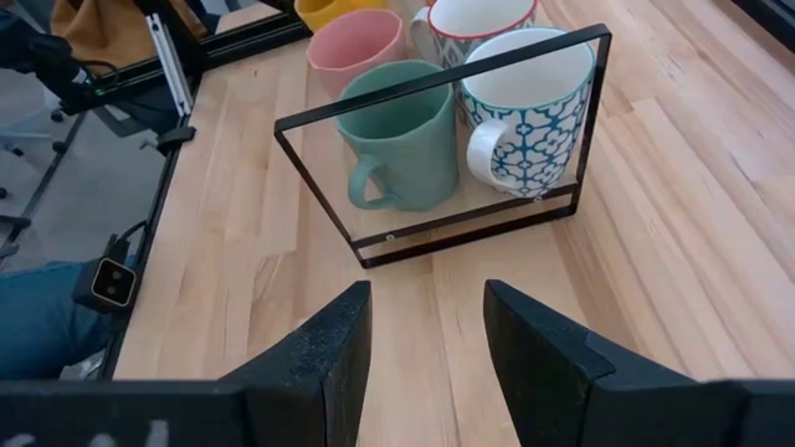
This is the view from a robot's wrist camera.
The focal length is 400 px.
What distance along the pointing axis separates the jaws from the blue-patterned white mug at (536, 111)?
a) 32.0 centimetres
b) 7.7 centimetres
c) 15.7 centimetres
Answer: c
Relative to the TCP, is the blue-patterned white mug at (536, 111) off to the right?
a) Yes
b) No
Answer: a
